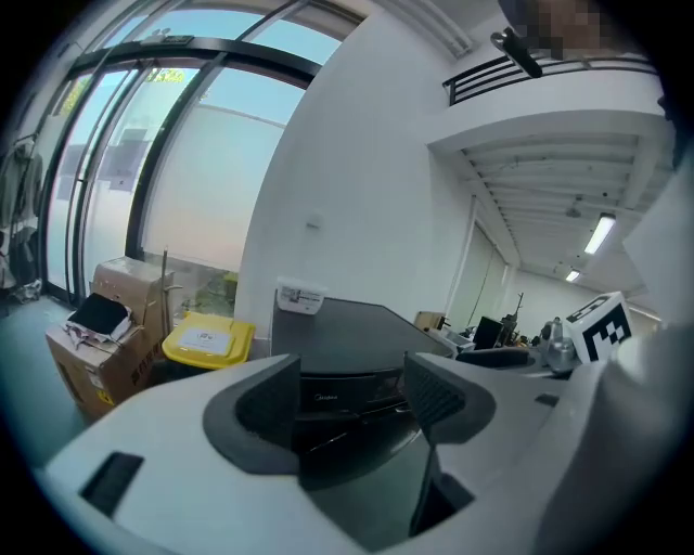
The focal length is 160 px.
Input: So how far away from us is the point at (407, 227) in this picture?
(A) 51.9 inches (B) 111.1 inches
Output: A
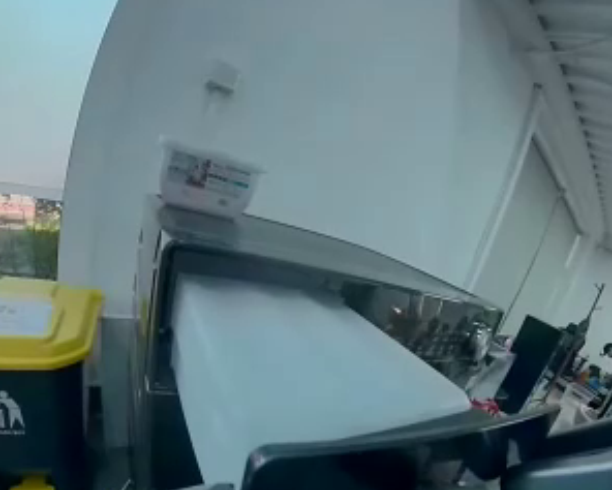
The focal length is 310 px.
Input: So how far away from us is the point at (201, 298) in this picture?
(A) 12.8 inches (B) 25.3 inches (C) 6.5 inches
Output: C
